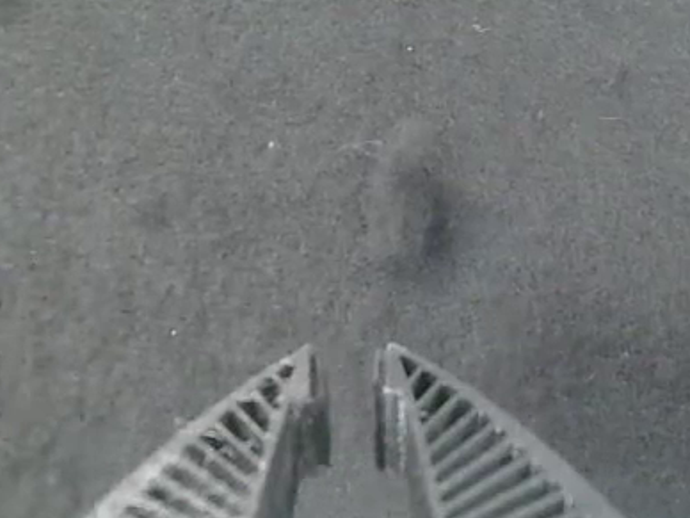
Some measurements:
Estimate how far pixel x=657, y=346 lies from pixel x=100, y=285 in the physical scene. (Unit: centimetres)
13.8 centimetres

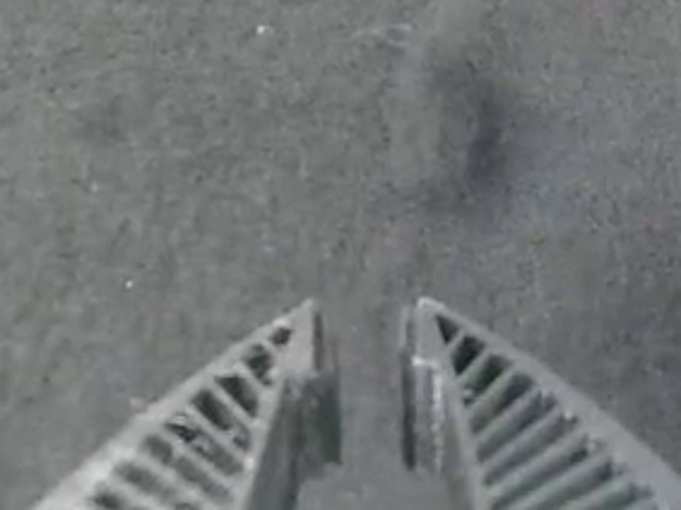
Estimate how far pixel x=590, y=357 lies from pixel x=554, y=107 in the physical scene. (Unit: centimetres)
4.9 centimetres

